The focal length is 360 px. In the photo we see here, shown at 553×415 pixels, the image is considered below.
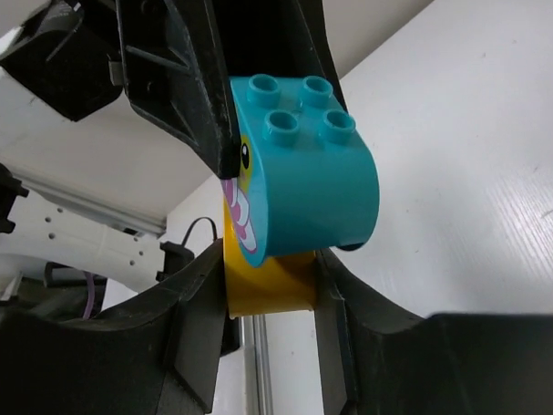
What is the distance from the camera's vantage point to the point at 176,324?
74 millimetres

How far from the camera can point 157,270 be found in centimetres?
50.4

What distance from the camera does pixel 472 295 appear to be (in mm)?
337

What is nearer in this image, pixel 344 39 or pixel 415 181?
pixel 415 181

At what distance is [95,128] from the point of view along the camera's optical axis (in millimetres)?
673

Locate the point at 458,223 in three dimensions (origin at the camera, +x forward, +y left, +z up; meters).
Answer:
(0.370, -0.192, -0.016)

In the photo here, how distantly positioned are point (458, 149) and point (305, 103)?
360mm

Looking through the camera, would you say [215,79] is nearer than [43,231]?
Yes

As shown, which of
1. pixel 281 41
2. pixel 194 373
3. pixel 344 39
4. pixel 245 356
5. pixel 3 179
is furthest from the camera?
pixel 344 39

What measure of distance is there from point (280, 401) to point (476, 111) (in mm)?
427

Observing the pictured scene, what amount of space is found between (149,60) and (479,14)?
0.474 meters

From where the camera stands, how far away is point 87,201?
793mm

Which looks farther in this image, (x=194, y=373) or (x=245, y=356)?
(x=245, y=356)

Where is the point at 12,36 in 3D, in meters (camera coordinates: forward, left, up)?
(0.248, 0.183, 0.119)

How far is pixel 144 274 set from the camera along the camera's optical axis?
19.32 inches

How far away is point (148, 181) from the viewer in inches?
31.68

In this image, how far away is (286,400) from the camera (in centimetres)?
45.1

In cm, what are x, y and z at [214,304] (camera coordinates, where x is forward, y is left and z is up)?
(10.8, 1.8, -2.9)

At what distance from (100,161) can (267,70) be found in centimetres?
69.1

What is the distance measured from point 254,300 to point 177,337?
0.172ft

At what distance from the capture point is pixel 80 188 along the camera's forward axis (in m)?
0.791

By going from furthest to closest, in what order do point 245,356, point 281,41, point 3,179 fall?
1. point 245,356
2. point 3,179
3. point 281,41

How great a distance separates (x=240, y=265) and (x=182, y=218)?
746 millimetres
